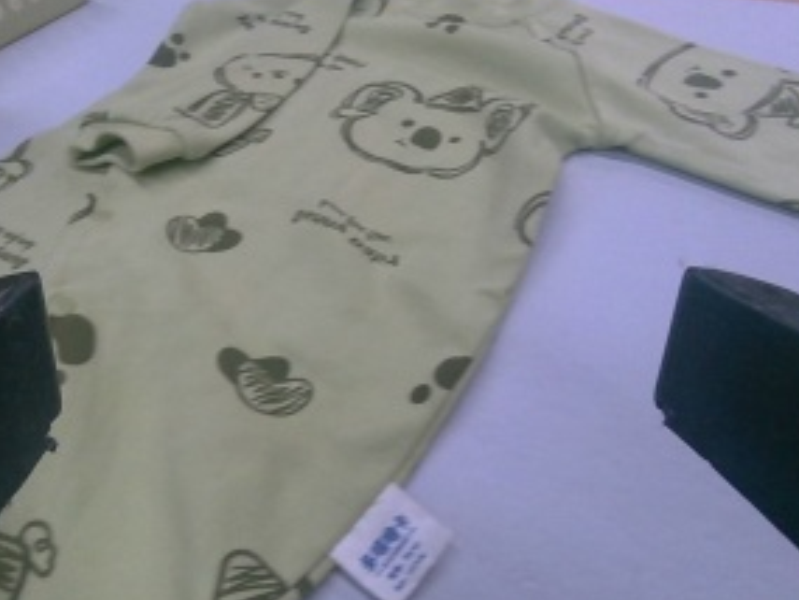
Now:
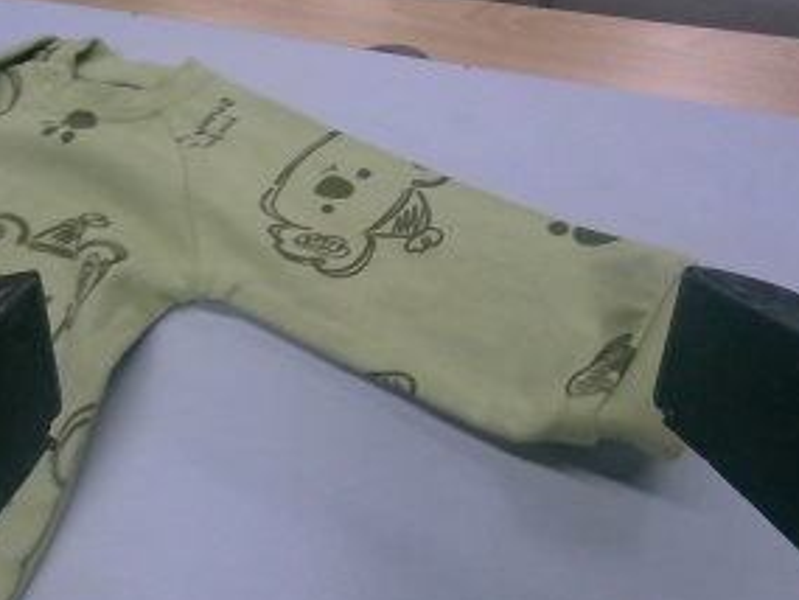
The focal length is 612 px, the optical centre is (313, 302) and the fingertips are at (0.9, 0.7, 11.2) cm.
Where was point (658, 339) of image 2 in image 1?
out of view
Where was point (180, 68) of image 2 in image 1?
out of view
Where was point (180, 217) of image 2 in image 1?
[574, 86]
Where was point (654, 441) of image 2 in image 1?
out of view
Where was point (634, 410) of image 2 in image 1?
out of view
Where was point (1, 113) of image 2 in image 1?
[374, 15]
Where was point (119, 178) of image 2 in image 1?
[501, 61]
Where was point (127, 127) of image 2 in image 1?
[492, 30]
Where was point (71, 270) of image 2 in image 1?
[476, 119]
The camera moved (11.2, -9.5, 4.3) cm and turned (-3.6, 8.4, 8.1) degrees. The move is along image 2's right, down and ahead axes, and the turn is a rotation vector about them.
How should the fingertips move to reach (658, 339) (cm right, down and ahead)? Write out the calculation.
In image 1: out of view, so can't triangulate
Estimated depth ≈ 17.7 cm
Right of the camera = (x − centre x) × depth / focal length = (658 − 313) × 17.7 / 612 = 10.0 cm
Down from the camera = (y − centre y) × depth / focal length = (339 − 302) × 17.7 / 612 = 1.1 cm
Offset = (right, down, depth) − fingertips = (10.0, 1.1, 17.7) − (0.9, 0.7, 11.2) = (9.1, 0.4, 6.5) cm
Would closing now pinch that exact spot? no
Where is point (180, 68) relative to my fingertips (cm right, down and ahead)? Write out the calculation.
In image 1: out of view, so can't triangulate
Estimated depth ≈ 30.3 cm
Right of the camera = (x − centre x) × depth / focal length = (180 − 313) × 30.3 / 612 = -6.6 cm
Down from the camera = (y − centre y) × depth / focal length = (68 − 302) × 30.3 / 612 = -11.6 cm
Offset = (right, down, depth) − fingertips = (-6.6, -11.6, 30.3) − (0.9, 0.7, 11.2) = (-7.5, -12.3, 19.1) cm
Would closing now pinch that exact spot? no
